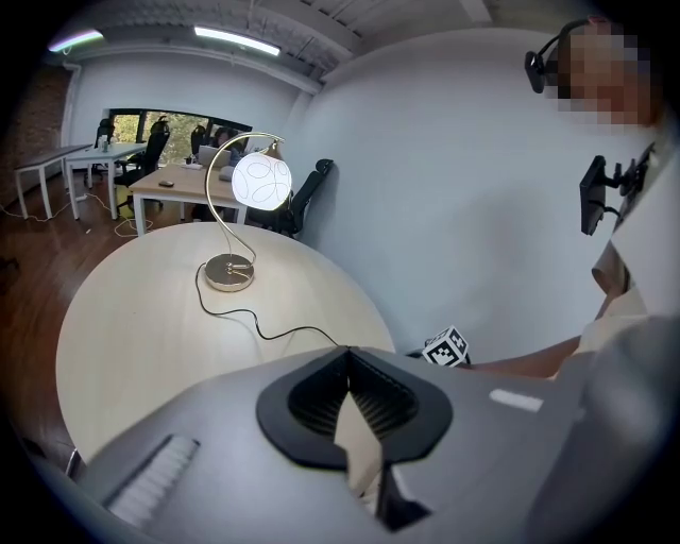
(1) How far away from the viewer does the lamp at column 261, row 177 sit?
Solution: 27.1 cm.
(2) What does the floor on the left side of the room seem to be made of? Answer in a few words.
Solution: Reddish-brown wood
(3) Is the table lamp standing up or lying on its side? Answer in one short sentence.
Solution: The table lamp is standing upright.
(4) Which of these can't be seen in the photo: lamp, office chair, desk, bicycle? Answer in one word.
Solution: Bicycle
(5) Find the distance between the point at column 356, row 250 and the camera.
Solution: 117.6 cm.
